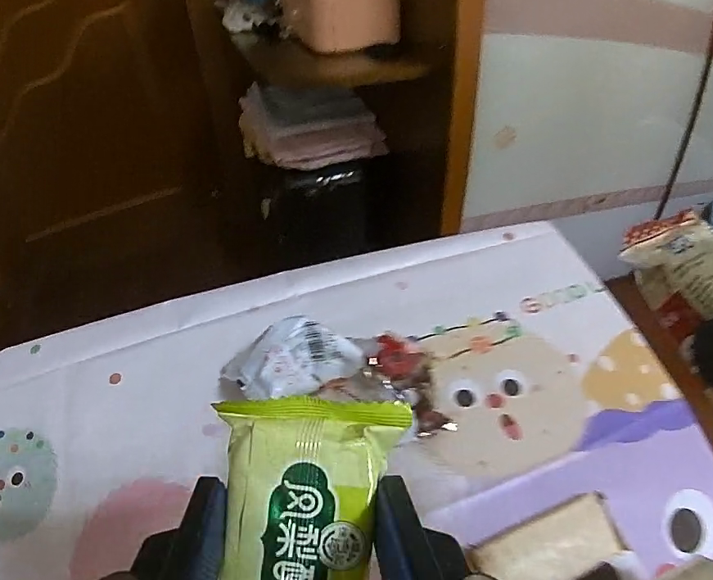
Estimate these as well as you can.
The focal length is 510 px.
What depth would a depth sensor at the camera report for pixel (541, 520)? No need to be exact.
33 cm
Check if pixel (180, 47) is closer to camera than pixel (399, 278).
no
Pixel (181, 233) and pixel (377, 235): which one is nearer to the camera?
pixel (377, 235)
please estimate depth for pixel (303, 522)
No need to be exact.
11 cm
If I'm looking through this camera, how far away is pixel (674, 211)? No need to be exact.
135 cm
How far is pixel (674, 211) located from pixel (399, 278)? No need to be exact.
130 cm
